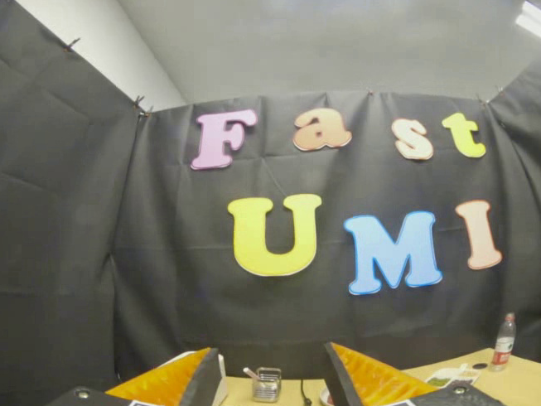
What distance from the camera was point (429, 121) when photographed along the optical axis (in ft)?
3.753

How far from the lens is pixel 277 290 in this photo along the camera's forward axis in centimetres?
92.4

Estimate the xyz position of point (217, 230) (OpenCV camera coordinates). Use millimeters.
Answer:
(-212, 124, 1033)

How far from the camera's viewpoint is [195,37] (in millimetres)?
2023

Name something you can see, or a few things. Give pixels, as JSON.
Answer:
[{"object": "table", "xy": [538, 389]}]

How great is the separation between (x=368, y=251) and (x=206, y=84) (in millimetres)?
2652

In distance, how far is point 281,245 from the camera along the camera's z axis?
0.985 meters

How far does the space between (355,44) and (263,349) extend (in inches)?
106.63

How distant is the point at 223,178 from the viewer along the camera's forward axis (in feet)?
3.713

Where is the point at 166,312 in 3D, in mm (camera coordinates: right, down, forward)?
(-417, 491, 915)

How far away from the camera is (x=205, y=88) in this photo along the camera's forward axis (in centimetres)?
269.9

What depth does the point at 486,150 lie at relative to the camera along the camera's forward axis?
3.381 ft

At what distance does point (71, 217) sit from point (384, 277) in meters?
1.236

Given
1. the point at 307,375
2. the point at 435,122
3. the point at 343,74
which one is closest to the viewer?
the point at 307,375

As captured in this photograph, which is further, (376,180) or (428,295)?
(376,180)

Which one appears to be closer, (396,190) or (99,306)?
(99,306)

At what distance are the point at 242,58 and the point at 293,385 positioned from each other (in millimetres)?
2886

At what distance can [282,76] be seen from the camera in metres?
2.490
